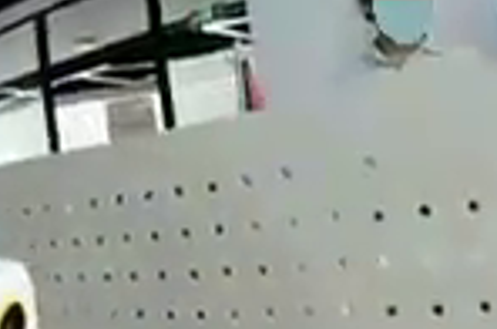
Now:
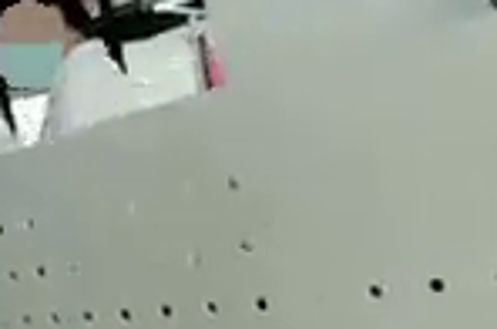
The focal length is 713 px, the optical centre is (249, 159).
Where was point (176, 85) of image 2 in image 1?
[218, 104]
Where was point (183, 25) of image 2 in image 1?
[228, 47]
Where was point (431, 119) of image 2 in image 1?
[387, 146]
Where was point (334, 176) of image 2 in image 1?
[319, 181]
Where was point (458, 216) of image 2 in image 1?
[401, 215]
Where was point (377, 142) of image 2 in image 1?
[350, 159]
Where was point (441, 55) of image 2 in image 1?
[397, 102]
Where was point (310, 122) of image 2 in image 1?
[306, 142]
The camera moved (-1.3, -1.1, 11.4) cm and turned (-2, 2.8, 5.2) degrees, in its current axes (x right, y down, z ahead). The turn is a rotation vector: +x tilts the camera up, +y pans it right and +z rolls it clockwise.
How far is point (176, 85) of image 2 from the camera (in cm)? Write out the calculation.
Same point in image 1: (218, 104)
Lens distortion: small
Without the rotation = (218, 104) rotated by (2, -2.8, -5.2) degrees = (177, 83)
Shift in y = 83 − 85 = -2 px, too small to triangulate
Depth ≈ 403.1 cm
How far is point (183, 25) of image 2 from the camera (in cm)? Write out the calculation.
Same point in image 1: (228, 47)
Lens distortion: small
Without the rotation = (228, 47) rotated by (2, -2.8, -5.2) degrees = (182, 25)
Shift in x = 182 − 183 = -1 px, too small to triangulate
Depth ≈ 394.2 cm
